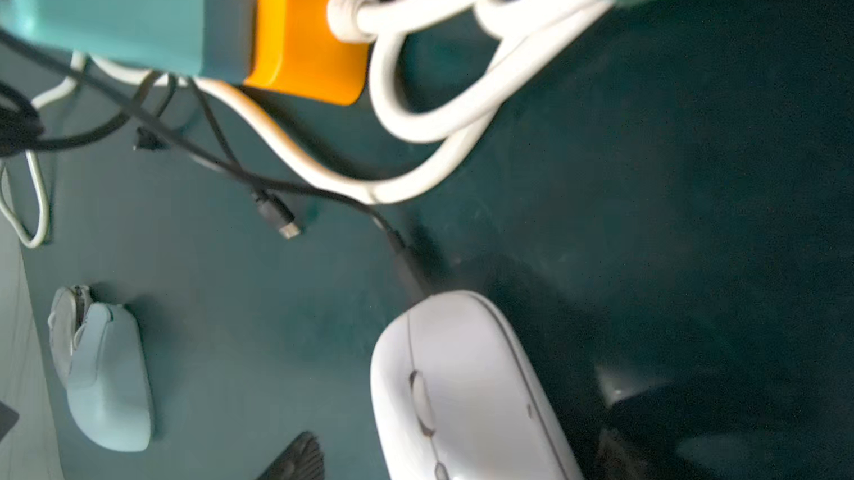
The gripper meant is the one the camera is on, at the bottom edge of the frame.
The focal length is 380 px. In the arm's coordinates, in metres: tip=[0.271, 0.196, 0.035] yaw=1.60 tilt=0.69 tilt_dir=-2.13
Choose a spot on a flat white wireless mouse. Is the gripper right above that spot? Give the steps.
Flat white wireless mouse: at (474, 424)
Spot straight below the gripper: (454, 455)
Offset right in the picture ≈ 0.007 m
Offset up in the picture ≈ 0.012 m
Picture right, in the arm's axes = (cos(yaw), sin(yaw)) = (cos(1.60), sin(1.60)) = (-0.029, 1.000)
Picture up, in the arm's axes = (-sin(yaw), cos(yaw)) = (-1.000, -0.029)
Move = offset right × picture right + offset up × picture up = 0.007 × (-0.029, 1.000) + 0.012 × (-1.000, -0.029) = (-0.012, 0.007) m
Goal = tip + move = (0.271, 0.196) + (-0.012, 0.007) = (0.259, 0.203) m
Distance to move = √((-0.012)² + 0.007²) = 0.014 m
Lined up (within 0.02 m)? 0.014 < 0.02, so yes
